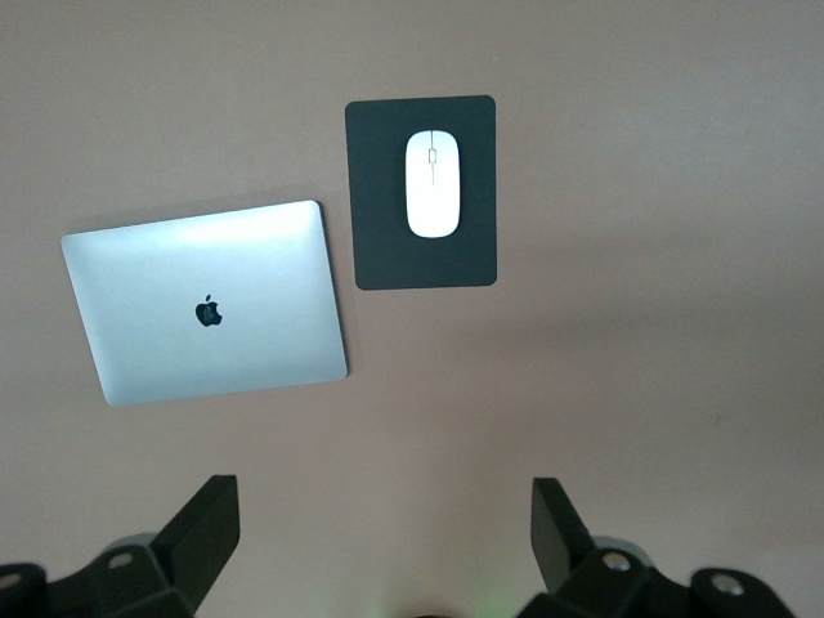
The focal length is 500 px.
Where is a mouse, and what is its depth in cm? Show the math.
Pixel: (433, 160)
Edges: (433, 130), (433, 237)
Span in the image = 237 - 130 = 107 px
True span ~ 11.3 cm
Distance = focal length * true span / span in the image = 500 * 11.3 / 107 = 52.8 cm
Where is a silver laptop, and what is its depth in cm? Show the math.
Pixel: (210, 303)
Edges: (83, 324), (332, 288)
Span in the image = sqrt((332 - 83)**2 + (324 - 288)**2) = 252 px
True span ~ 30.5 cm
Distance = focal length * true span / span in the image = 500 * 30.5 / 252 = 60.5 cm
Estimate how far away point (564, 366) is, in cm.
60.4
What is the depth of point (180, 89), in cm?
54.2
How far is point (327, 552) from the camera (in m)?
0.663
